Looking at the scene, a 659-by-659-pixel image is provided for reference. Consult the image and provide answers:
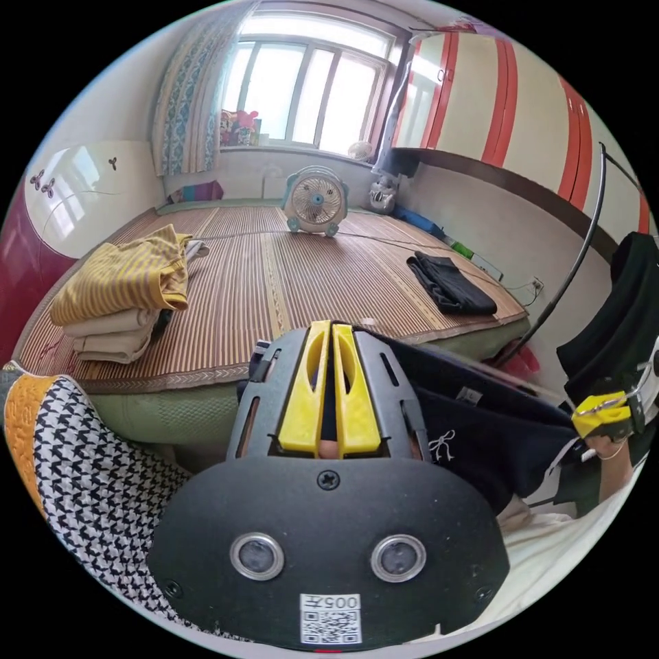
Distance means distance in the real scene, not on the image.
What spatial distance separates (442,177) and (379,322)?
2.32m

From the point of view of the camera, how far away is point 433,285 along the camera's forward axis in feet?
2.57

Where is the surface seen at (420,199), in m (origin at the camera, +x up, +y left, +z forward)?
(1.693, -1.121, 1.957)

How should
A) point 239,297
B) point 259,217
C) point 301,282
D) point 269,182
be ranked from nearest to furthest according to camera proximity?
point 239,297, point 301,282, point 259,217, point 269,182

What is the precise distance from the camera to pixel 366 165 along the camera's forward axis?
1.81 metres

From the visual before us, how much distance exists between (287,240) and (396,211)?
6.089 ft

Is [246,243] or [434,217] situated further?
[434,217]

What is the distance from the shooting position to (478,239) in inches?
58.35

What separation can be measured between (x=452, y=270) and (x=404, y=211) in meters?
1.56

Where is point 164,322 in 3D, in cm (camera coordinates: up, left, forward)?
(2.9, 46.0, 41.0)

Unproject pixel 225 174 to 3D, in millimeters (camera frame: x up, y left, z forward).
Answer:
(1638, 1101, 1401)

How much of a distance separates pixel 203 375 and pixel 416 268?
0.97 metres

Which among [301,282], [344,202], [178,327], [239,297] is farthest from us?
[344,202]

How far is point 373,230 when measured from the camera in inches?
53.49

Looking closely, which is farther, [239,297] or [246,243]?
[246,243]

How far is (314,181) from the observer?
2.851 feet

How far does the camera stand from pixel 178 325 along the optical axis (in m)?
0.42

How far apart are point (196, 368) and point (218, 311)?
184 mm

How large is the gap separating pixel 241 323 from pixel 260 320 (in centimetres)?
5.2

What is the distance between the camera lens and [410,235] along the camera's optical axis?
4.920ft

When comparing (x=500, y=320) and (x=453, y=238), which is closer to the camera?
(x=500, y=320)

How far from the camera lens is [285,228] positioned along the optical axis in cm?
103.4

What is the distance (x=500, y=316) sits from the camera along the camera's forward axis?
2.700 feet
